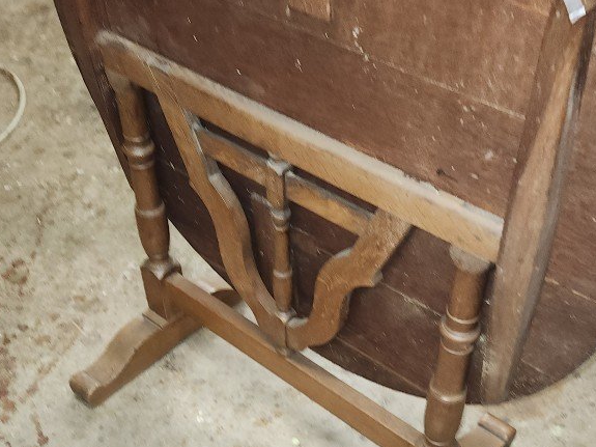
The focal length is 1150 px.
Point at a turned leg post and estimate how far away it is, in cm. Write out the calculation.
Pixel: (153, 270)
Opposite edges: (136, 376), (141, 90)
Size in the image = sqrt((141 - 136)^2 + (376 - 90)^2) = 286 px
Physical size ≈ 52.8 cm
Depth = focal length * physical size / size in the image = 1150 * 52.8 / 286 = 212.3 cm
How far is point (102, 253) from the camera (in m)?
2.454
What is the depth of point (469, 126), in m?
1.363
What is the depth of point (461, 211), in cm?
141.3
